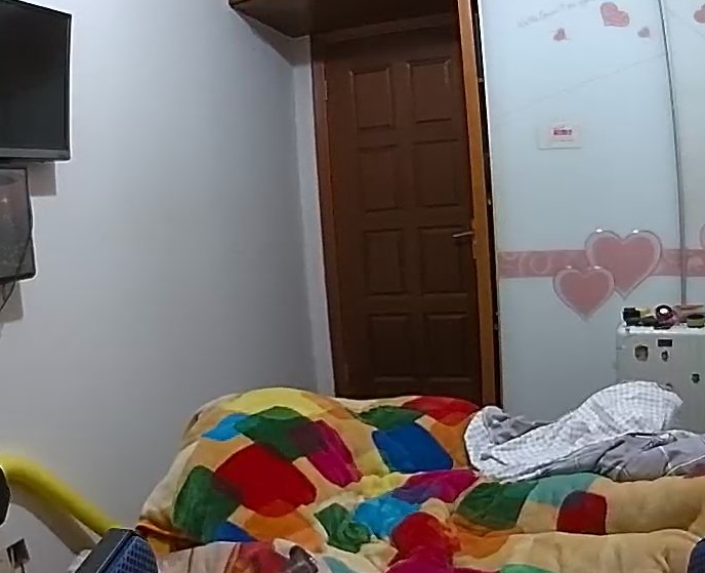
From the camera, how far is the small white cabinet located at (672, 356)? I need it in meters.
=> 1.82 m
From the small white cabinet located at (672, 356), how far is the spot at pixel (529, 22)? I need it in meters.
=> 1.35 m
Looking at this photo, is the spot at pixel (4, 188) farther from the camera than the spot at pixel (529, 22)?
=> no
So how far away from us is the spot at pixel (584, 358) in this picture? I need it in meters.
=> 2.26 m
From this vantage point, how far off is the spot at pixel (242, 208)? I need it in meters.
=> 2.73 m
Depth estimate for the spot at pixel (443, 214), please. I need it in meters.
=> 3.03 m
Estimate the camera's range to the spot at pixel (272, 47). I need it in meters.
=> 3.01 m
